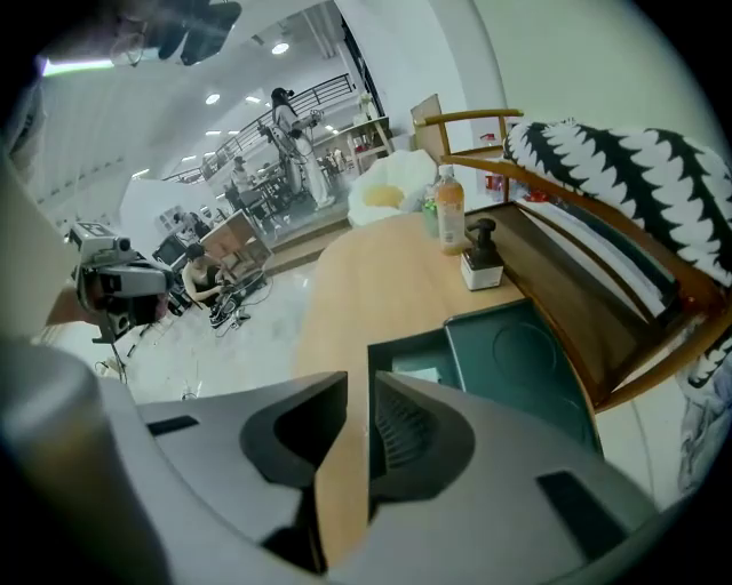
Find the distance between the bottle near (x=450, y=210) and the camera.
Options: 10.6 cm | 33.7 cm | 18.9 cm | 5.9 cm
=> 33.7 cm
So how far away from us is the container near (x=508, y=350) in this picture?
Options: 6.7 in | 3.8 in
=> 6.7 in
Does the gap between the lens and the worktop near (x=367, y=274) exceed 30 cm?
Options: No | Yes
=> Yes
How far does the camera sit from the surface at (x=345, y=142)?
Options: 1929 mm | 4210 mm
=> 1929 mm
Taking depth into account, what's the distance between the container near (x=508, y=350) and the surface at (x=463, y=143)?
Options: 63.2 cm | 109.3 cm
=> 109.3 cm
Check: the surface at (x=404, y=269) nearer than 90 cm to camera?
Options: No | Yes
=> Yes
